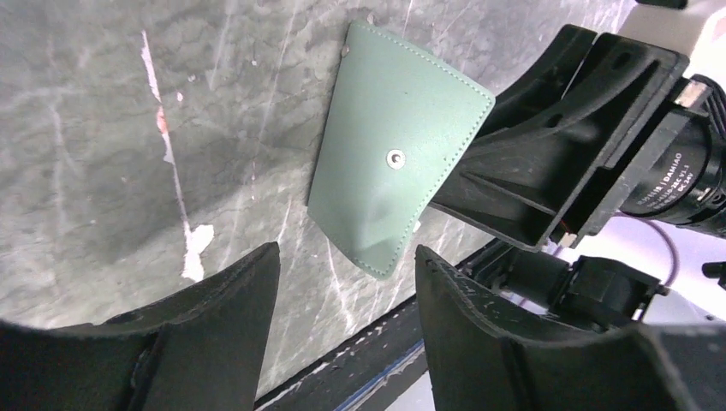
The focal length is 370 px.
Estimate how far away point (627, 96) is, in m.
0.151
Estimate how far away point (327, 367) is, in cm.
28.2
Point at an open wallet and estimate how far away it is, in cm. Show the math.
Position in the image: (385, 184)
Edge pixels: (322, 230), (429, 54)
Span in pixels = √((429 - 322)² + (230 - 54)²) = 206 px
Actual span ≈ 10.3 cm
Distance = focal length × actual span / span in pixels = 370 × 10.3 / 206 = 18.5 cm
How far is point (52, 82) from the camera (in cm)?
12.1
